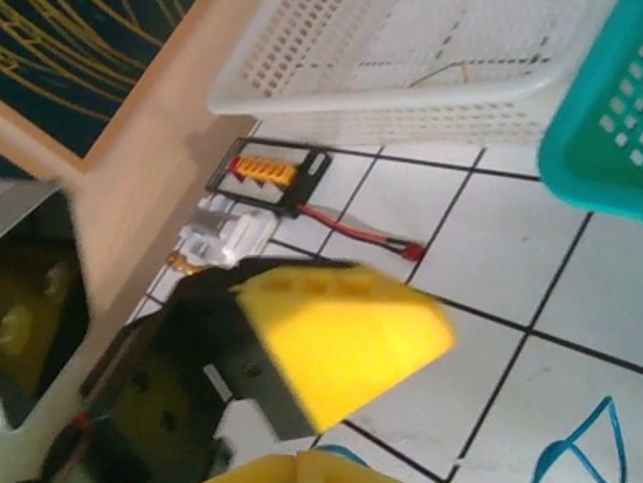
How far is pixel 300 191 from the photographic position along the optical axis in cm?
58.2

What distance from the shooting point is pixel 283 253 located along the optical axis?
566mm

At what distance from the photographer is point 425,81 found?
1.838 feet

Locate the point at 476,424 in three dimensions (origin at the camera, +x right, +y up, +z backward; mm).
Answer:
(88, -104, -376)

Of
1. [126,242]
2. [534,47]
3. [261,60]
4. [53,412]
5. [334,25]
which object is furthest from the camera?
[126,242]

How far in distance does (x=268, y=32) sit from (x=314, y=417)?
465 mm

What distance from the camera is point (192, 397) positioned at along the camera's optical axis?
196 millimetres

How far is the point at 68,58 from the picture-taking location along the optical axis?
0.654m

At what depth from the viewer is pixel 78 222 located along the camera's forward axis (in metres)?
0.692

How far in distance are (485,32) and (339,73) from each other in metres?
0.151

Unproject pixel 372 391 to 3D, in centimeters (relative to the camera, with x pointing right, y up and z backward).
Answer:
(1.6, -4.6, -20.2)

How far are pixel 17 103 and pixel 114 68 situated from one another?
0.109 m

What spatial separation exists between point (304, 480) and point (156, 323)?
0.408 ft

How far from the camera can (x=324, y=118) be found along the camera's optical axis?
1.590 feet

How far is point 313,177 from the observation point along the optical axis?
1.920 feet

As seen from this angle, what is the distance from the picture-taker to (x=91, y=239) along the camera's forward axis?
2.312 ft

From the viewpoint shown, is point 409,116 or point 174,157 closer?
point 409,116

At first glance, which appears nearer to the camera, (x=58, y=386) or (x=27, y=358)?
(x=27, y=358)

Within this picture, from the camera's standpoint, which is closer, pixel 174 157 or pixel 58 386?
pixel 58 386

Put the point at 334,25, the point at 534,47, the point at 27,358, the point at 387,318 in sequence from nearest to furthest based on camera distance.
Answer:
the point at 27,358 → the point at 387,318 → the point at 534,47 → the point at 334,25

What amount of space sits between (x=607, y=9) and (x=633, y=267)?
0.451 ft

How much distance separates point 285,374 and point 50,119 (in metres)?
0.549

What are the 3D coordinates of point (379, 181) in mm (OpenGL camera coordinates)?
(47, 49, -539)
